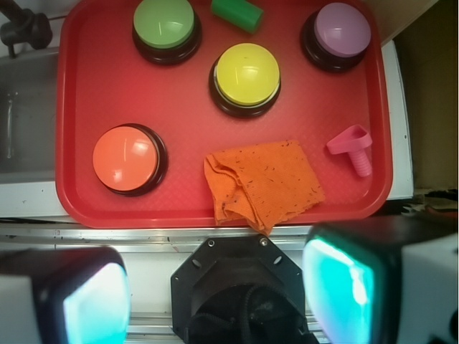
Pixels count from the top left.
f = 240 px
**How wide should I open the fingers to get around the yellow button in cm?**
7.0 cm

